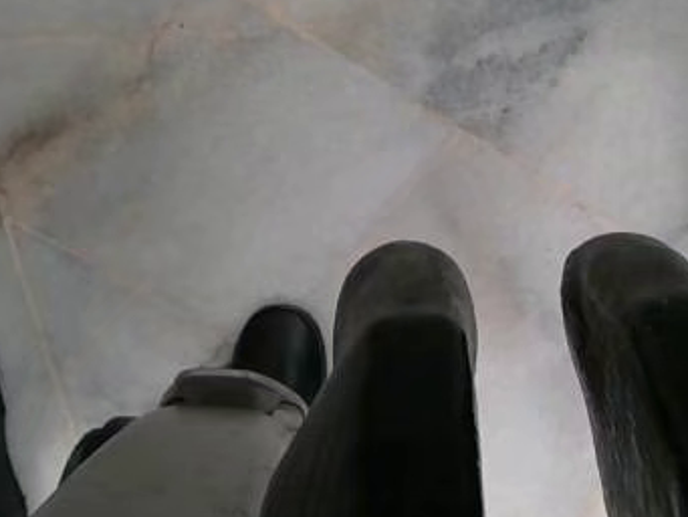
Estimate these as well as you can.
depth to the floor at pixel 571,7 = 24.0 in.
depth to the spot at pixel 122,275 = 25.4 in.
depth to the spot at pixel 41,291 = 25.6 in.
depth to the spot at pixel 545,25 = 24.1 in.
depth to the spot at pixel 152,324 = 25.5 in.
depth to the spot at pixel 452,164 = 24.7 in.
